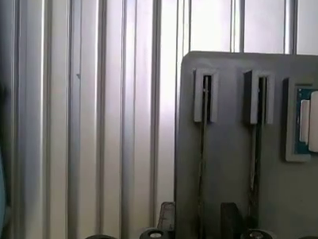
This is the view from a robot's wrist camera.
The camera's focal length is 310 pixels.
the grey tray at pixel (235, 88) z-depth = 21.9 cm
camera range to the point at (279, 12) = 22.3 cm
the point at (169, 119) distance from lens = 22.8 cm
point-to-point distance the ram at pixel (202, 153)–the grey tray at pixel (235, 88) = 5.2 cm
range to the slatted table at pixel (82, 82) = 23.0 cm
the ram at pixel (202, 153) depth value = 22.0 cm
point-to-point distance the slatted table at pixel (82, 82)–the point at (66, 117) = 2.8 cm
